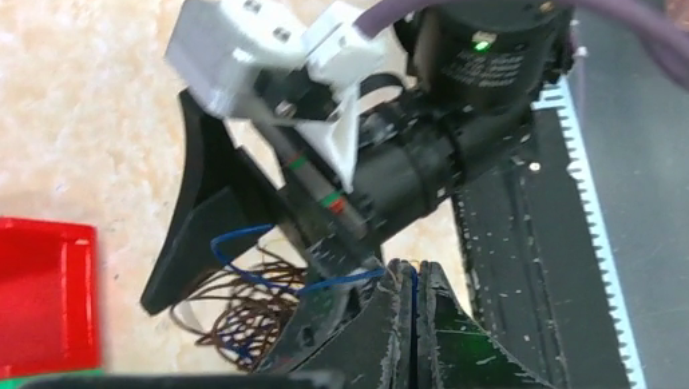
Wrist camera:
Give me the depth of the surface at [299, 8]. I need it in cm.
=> 59.9 cm.
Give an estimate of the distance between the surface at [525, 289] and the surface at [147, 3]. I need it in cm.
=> 46.8 cm.
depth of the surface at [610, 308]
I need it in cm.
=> 48.4 cm.
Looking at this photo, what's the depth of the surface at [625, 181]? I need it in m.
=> 0.516 m.
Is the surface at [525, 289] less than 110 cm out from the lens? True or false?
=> True.
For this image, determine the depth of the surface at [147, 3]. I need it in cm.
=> 61.4 cm.
